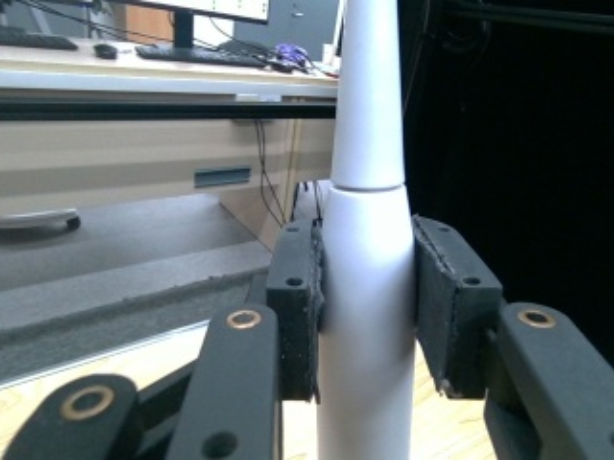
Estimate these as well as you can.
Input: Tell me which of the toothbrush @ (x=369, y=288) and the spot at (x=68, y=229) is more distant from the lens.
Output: Measured from the camera, the farther of the toothbrush @ (x=369, y=288) and the spot at (x=68, y=229) is the spot at (x=68, y=229).
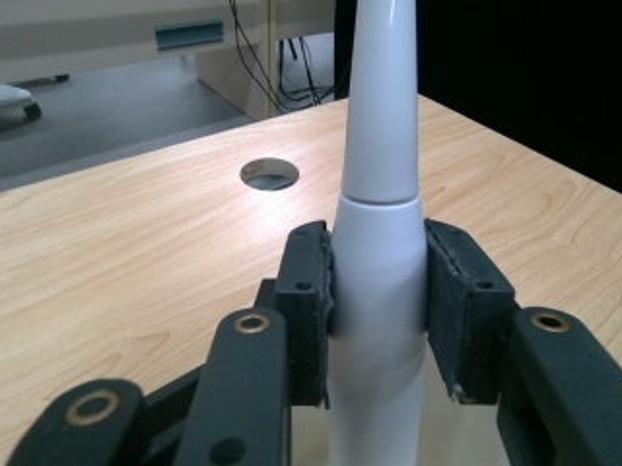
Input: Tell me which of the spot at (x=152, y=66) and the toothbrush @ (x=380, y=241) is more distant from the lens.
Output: Measured from the camera, the farther of the spot at (x=152, y=66) and the toothbrush @ (x=380, y=241) is the spot at (x=152, y=66).
